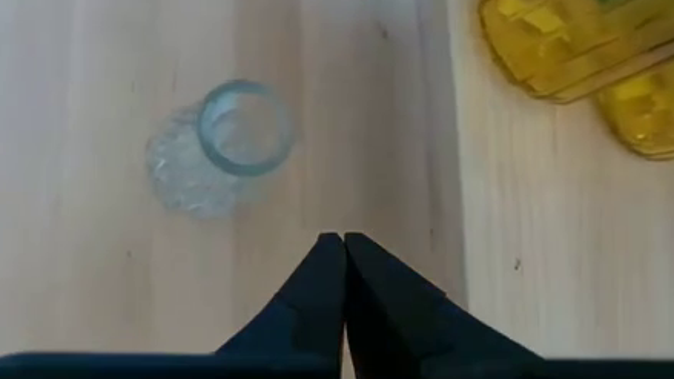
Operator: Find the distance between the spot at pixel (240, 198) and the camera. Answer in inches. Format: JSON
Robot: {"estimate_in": 11.6}
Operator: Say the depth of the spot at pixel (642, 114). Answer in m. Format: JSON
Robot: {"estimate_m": 0.215}
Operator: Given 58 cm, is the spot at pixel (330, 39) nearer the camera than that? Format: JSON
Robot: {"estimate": true}
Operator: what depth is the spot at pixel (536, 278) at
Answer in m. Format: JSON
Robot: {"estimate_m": 0.195}
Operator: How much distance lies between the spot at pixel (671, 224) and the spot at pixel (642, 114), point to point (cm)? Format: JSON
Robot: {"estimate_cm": 5.5}
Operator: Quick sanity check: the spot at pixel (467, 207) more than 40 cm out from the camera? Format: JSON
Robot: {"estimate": false}
